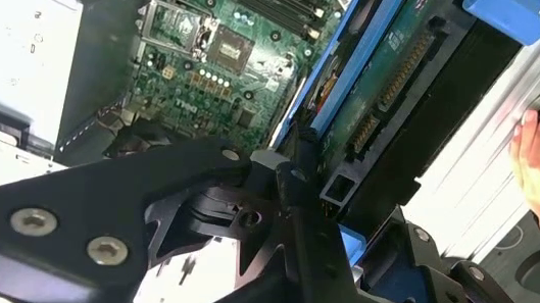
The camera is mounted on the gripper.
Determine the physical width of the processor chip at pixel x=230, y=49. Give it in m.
0.041 meters.
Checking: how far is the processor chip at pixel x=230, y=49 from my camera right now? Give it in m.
0.441 meters.
